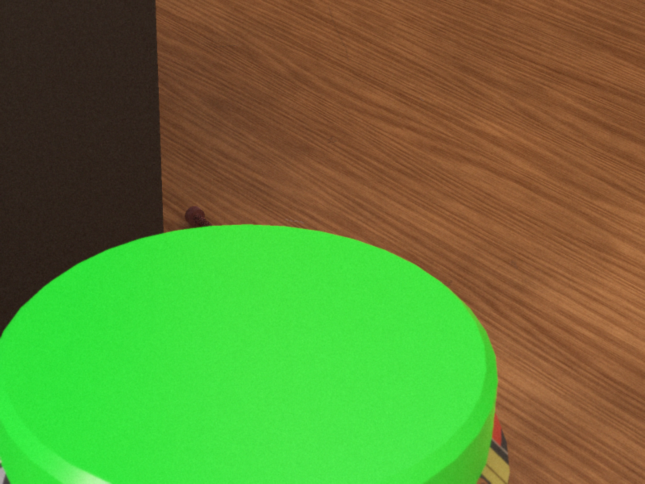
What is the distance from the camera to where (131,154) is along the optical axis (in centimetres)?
35.8

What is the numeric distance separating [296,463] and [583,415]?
18.3 cm

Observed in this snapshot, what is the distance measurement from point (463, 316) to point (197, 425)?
0.170 ft

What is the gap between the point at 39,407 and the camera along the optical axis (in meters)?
0.219

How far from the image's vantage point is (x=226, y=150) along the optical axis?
499 mm

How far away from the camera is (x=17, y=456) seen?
0.709 feet

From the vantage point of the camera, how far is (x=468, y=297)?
42.4 cm

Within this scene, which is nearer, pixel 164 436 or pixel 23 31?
pixel 164 436

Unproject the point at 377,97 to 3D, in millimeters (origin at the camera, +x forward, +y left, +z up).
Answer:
(538, -20, 53)

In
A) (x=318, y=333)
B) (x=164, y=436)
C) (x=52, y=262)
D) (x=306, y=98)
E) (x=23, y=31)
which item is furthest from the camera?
(x=306, y=98)

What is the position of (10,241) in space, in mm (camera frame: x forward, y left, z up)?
(332, 71, 0)

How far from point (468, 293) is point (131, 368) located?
0.211 metres

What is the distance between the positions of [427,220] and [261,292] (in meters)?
0.219

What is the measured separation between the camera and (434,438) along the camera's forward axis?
0.706 feet

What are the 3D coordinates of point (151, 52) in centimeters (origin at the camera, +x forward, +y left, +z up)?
(35.2, 4.1, 4.6)

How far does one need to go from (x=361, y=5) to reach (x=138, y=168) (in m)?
0.273

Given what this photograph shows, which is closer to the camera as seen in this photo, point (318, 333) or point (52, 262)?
point (318, 333)

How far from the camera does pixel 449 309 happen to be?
0.245 meters

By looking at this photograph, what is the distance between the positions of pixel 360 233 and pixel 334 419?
9.34 inches

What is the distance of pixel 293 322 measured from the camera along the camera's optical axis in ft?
0.788

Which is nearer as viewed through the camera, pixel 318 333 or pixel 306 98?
pixel 318 333

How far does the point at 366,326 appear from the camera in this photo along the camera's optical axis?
0.240 meters

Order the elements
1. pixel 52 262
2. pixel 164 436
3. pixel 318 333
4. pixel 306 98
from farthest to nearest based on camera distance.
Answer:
pixel 306 98, pixel 52 262, pixel 318 333, pixel 164 436
